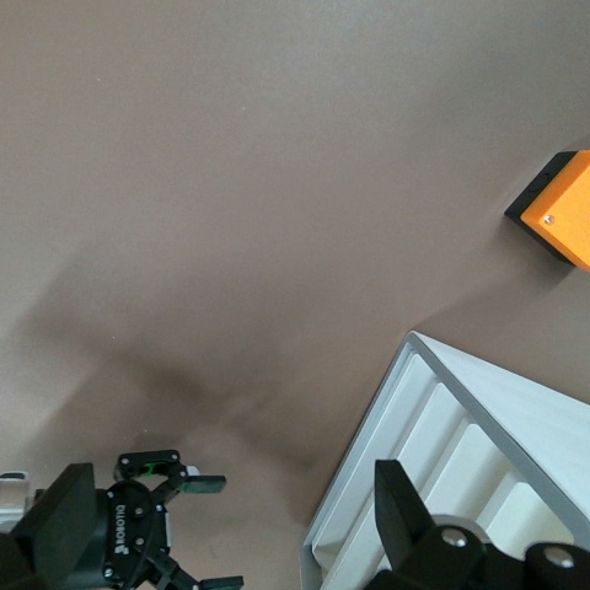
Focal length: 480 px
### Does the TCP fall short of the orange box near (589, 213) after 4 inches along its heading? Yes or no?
Yes.

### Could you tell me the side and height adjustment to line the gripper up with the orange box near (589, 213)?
10.7 inches to the right, then 4.0 inches up.

